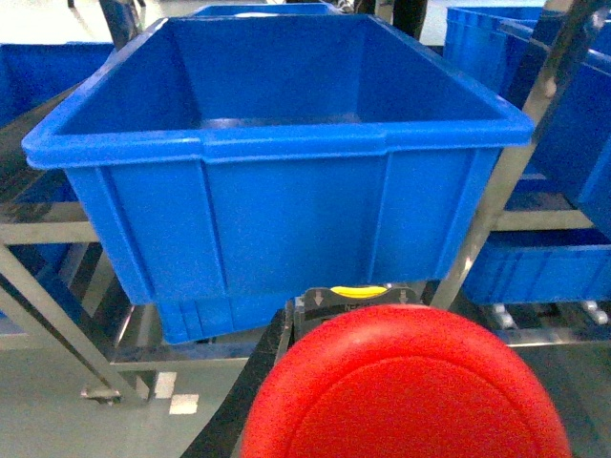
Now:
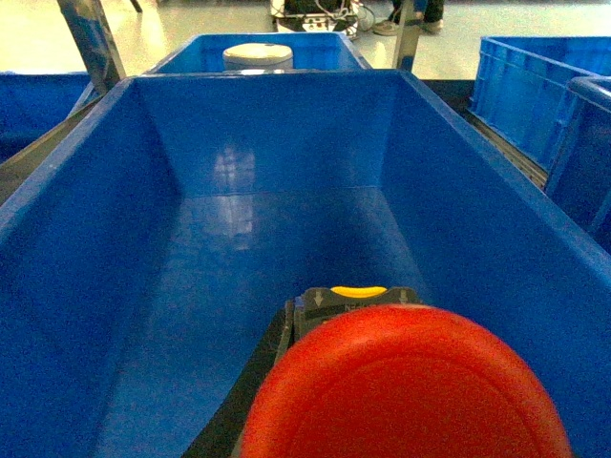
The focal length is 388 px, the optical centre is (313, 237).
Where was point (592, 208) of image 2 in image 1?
hidden
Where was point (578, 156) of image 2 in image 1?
[505, 79]
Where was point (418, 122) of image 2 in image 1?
[379, 46]
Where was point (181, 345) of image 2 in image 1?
hidden
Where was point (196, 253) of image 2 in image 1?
hidden
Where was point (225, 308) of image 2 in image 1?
hidden
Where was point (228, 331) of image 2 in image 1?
hidden
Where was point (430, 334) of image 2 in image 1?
on the gripper
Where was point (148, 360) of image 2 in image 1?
hidden
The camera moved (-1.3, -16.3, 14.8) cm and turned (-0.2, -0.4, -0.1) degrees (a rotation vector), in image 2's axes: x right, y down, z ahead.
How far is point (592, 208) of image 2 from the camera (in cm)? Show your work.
In image 1: hidden, so can't triangulate
Depth by eye ~ 47.8 cm
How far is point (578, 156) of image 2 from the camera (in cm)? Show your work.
In image 1: (505, 79)
Lens distortion: small
Without the rotation = (505, 79) rotated by (0.2, 0.4, 0.1) degrees = (509, 77)
Disparity in y = 77 - 156 = -79 px
Pixels from centre = 77 - 237 = -160 px
Depth = (focal length * move down - pixels from centre * move ahead) / disparity = (388 * (-16.3) - (-160) * 14.8) / (-79) = (-6324.4 - (-2368)) / (-79) = -3956.4 / (-79) = 50.1 cm
